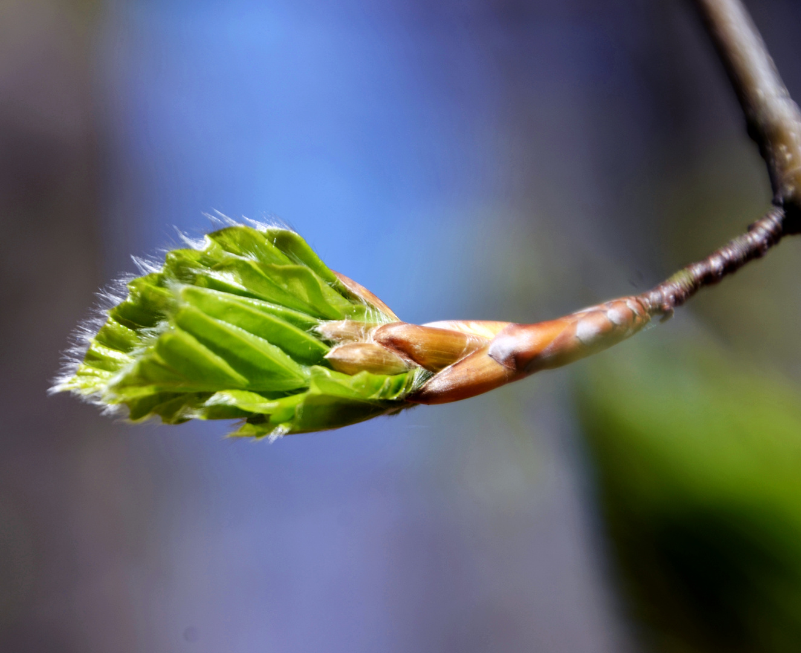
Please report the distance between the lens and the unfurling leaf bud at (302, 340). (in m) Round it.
About 0.03 m.
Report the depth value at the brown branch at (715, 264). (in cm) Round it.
About 4 cm.
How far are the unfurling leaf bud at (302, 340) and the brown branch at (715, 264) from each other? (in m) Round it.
About 0.03 m.
